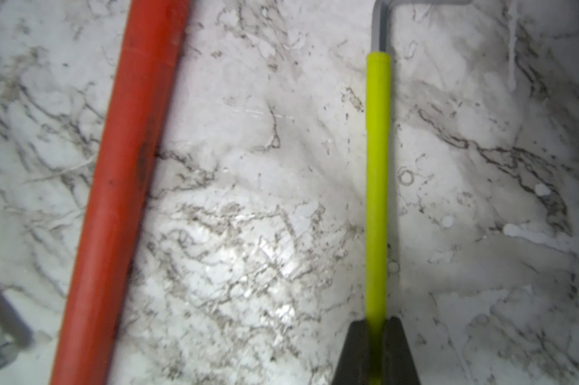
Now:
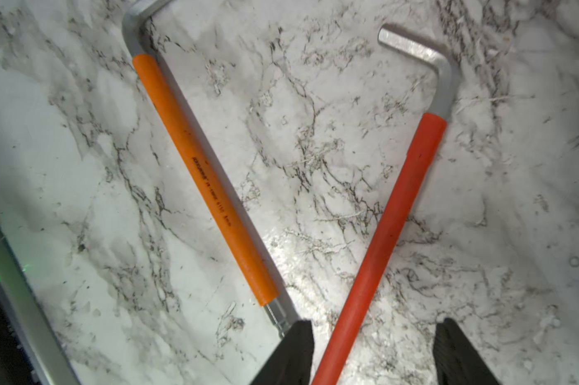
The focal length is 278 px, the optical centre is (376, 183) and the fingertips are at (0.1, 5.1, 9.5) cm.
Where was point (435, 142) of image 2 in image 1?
[172, 24]
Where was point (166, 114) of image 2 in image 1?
out of view
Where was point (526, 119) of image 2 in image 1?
out of view
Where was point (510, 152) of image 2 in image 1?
[299, 29]
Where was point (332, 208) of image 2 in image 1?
[48, 159]
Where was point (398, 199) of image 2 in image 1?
[121, 121]
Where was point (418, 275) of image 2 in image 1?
[194, 236]
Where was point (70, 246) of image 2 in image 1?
out of view
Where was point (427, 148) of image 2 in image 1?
[154, 32]
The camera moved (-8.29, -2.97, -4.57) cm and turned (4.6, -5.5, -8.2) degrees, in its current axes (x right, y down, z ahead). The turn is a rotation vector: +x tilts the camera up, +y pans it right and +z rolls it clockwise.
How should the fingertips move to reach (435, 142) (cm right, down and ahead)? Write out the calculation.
Same point in image 1: (172, 24)
Lens distortion: small
With the camera's turn undone = (172, 24) rotated by (-4.6, 5.5, 8.2) degrees = (238, 38)
Shift in x = 238 - 435 = -197 px
Pixels from centre = 238 - 376 = -138 px
Depth = (focal length * move right - pixels from centre * move ahead) / shift = (278 * (-8.29) - (-138) * (-4.57)) / (-197) = (-2304.62 - 630.66) / (-197) = -2935.28 / (-197) = 14.9 cm
Right of the camera ~ 3.2 cm
Down from the camera ~ -2.0 cm
From the fingertips = (right, down, depth) - fingertips = (3.2, -2.0, 14.9) - (0.1, 5.1, 9.5) = (3.1, -7.1, 5.4) cm
Would the fingertips close on that exact spot? no
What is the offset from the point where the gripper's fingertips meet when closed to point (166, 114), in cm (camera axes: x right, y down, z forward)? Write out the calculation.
Same point in image 1: out of view, so can't triangulate
Estimated depth ~ 16.2 cm
Right of the camera ~ -12.2 cm
Down from the camera ~ -3.8 cm
From the fingertips = (right, down, depth) - fingertips = (-12.2, -3.8, 16.2) - (0.1, 5.1, 9.5) = (-12.3, -8.9, 6.7) cm
Would the fingertips close on that exact spot? no
